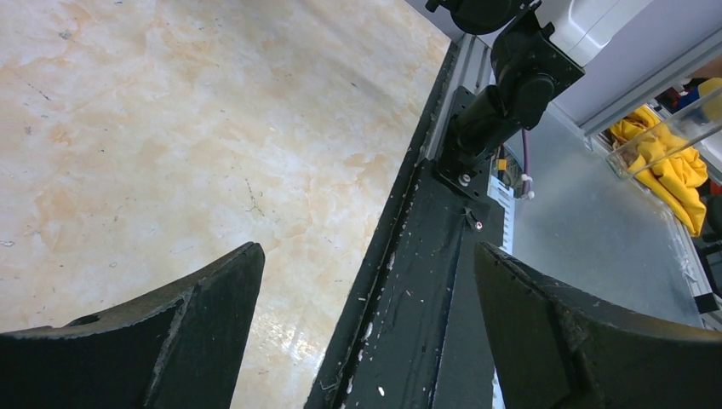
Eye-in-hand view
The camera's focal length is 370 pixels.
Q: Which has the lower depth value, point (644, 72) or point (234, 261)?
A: point (234, 261)
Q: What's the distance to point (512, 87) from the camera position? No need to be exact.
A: about 14 inches
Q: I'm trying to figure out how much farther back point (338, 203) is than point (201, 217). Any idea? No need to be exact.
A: about 3 inches
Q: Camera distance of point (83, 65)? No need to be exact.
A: about 10 inches
